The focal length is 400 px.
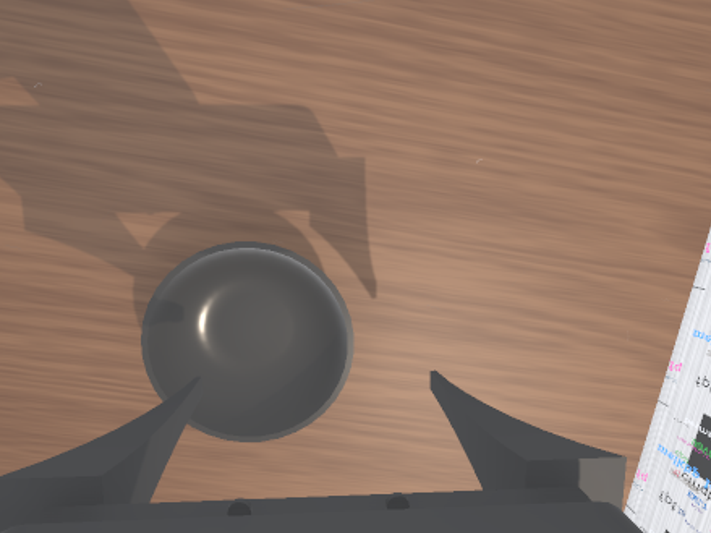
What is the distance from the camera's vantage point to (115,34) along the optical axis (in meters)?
0.18

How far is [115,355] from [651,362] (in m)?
0.30

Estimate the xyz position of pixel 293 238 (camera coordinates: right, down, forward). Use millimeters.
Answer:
(-32, -14, 205)

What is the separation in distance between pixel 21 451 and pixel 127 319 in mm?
97

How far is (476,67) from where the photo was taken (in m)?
0.20

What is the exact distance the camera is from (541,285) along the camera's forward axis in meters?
0.23

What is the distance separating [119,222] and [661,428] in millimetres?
664

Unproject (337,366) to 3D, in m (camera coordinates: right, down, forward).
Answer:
(-0.009, 0.050, 0.197)

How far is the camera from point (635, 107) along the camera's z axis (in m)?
0.21

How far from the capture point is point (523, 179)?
21.2 centimetres

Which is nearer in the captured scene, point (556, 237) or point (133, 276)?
point (133, 276)

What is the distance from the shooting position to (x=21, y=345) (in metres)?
0.20

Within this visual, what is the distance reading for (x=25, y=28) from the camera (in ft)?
0.57

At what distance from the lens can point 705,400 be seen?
1.624 feet

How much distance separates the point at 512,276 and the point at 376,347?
8.4 cm
